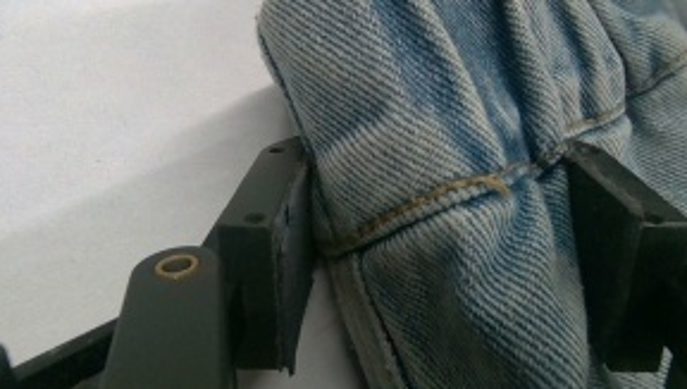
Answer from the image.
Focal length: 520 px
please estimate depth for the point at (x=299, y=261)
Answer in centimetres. about 8.6 cm
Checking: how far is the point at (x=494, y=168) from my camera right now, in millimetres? about 80 mm
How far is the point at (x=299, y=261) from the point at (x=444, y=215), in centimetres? about 2.5 cm
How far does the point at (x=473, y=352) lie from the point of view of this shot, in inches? about 3.1 in
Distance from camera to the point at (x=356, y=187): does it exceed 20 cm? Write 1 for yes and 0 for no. 0
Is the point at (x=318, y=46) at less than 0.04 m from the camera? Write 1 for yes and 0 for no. 0
